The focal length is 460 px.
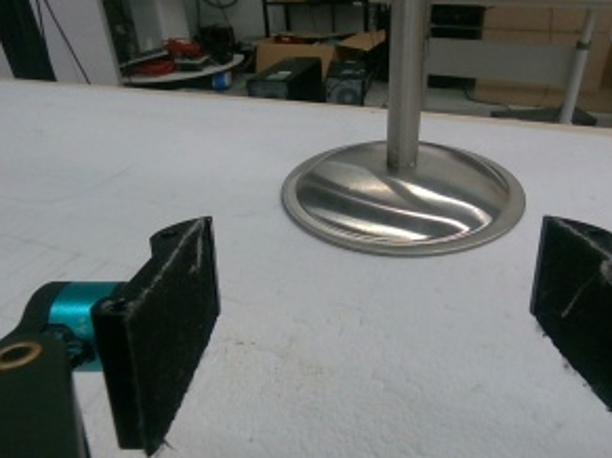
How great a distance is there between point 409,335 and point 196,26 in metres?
3.578

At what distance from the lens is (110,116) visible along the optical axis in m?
0.450

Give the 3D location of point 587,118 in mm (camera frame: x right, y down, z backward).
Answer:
(1305, -511, -2041)

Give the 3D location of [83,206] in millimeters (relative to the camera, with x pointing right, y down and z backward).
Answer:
(-139, -14, -292)

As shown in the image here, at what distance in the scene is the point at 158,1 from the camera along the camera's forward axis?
2.881m

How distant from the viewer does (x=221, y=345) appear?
0.600ft

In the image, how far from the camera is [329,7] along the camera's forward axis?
319.7 cm

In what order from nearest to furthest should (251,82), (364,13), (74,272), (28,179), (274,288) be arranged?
(274,288) → (74,272) → (28,179) → (251,82) → (364,13)

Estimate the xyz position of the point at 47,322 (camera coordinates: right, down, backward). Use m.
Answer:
(-0.042, 0.015, -0.076)

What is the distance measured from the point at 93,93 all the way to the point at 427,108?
6.957 ft

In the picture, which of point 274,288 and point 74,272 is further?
point 74,272

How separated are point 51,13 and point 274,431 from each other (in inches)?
98.33

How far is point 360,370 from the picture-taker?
0.548 ft

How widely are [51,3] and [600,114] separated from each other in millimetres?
2666

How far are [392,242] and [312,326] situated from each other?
6.8 centimetres

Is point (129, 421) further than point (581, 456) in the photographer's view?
No

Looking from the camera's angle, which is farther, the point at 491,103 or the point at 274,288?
the point at 491,103

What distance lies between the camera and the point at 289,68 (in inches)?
72.24

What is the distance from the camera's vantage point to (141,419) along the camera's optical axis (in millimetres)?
70

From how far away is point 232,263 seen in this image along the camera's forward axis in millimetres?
229

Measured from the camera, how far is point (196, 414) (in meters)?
0.157

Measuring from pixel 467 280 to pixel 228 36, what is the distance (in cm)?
339.8

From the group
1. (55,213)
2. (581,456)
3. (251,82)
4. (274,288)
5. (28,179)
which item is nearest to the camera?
(581,456)
